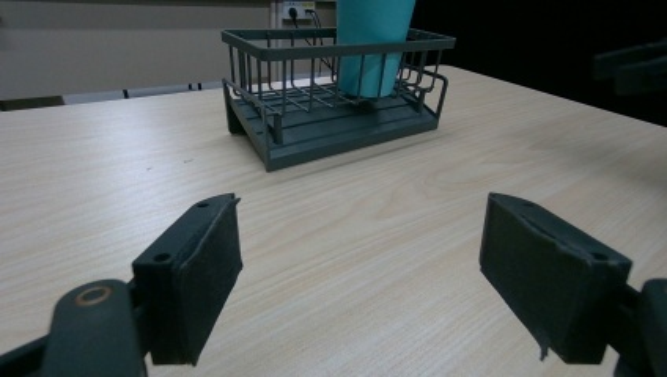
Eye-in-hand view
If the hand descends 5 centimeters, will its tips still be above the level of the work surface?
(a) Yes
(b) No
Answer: (a) Yes
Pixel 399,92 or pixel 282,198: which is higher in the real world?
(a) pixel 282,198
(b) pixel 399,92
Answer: (b) pixel 399,92
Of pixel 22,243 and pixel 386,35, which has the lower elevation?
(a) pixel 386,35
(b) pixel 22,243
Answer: (b) pixel 22,243
